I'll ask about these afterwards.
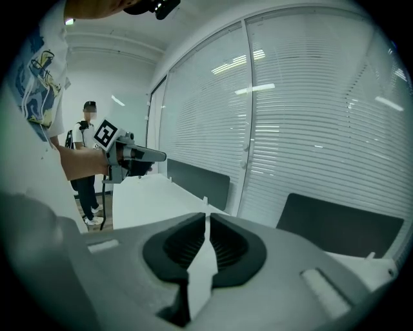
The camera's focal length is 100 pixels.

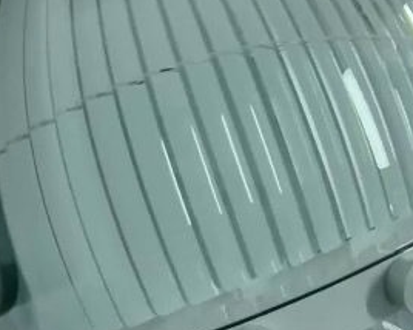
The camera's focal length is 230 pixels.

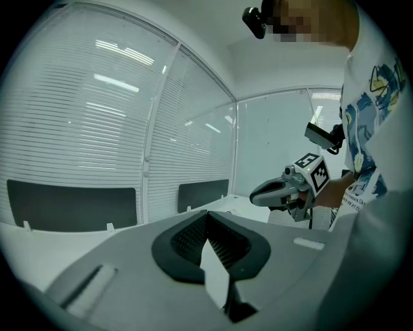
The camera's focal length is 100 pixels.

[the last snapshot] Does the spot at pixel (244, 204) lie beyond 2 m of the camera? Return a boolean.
false
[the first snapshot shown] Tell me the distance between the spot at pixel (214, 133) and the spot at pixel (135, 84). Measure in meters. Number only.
2.687
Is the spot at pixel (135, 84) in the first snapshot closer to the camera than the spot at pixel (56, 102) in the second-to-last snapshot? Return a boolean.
false
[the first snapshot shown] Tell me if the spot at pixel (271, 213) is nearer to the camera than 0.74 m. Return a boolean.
true
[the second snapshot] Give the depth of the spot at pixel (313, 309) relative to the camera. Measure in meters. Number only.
0.087
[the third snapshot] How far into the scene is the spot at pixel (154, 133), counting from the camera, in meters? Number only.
0.579
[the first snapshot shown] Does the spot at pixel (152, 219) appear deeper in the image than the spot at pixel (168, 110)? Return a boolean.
false
